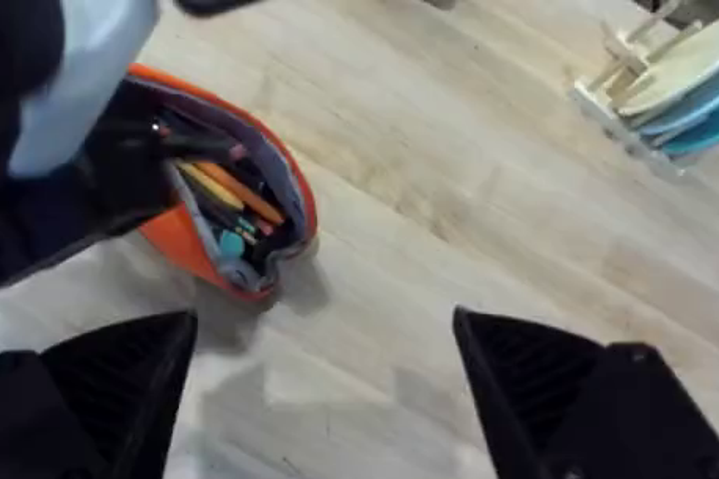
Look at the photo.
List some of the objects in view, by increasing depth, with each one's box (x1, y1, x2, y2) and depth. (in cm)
- orange pencil case: [126, 64, 317, 300]; 38.3 cm
- orange pencil: [195, 162, 284, 226]; 42.9 cm
- white dish rack: [570, 0, 705, 177]; 52.6 cm

